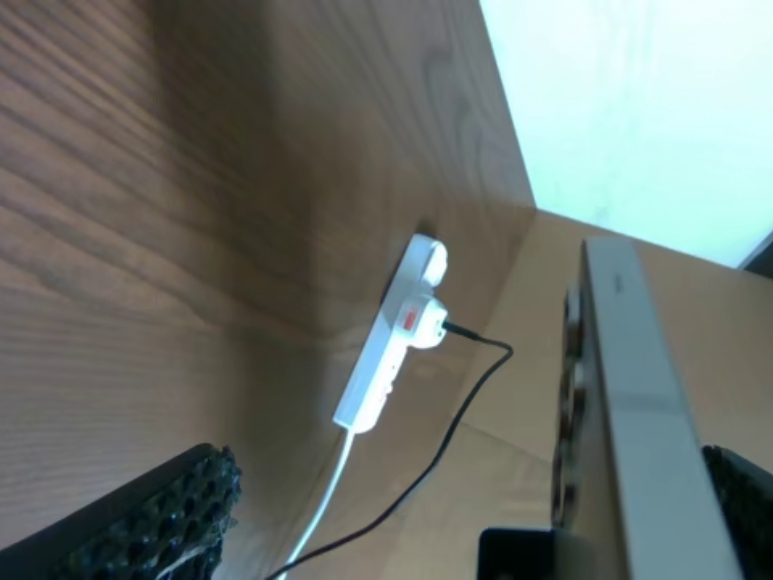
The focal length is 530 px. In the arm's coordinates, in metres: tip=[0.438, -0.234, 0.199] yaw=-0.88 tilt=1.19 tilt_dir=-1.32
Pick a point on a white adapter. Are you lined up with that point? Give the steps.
White adapter: pixel (414, 314)
Spot straight below the gripper: left of the picture
Gap right in the picture: about 0.230 m
Gap up in the picture: about -0.301 m
Picture right, in the arm's axes = (cos(yaw), sin(yaw)) = (cos(-0.88), sin(-0.88)) = (0.637, -0.771)
Picture up, in the arm's axes = (-sin(yaw), cos(yaw)) = (0.771, 0.637)
Move = gap right * picture right + gap up * picture up = 0.230 * (0.637, -0.771) + (-0.301) * (0.771, 0.637) = (-0.086, -0.369) m
Goal = tip + move = (0.438, -0.234) + (-0.086, -0.369) = (0.352, -0.603) m
Distance to move = sqrt((-0.086)^2 + (-0.369)^2) = 0.379 m
Lined up (within 0.02 m)? 0.379 >= 0.02, so no
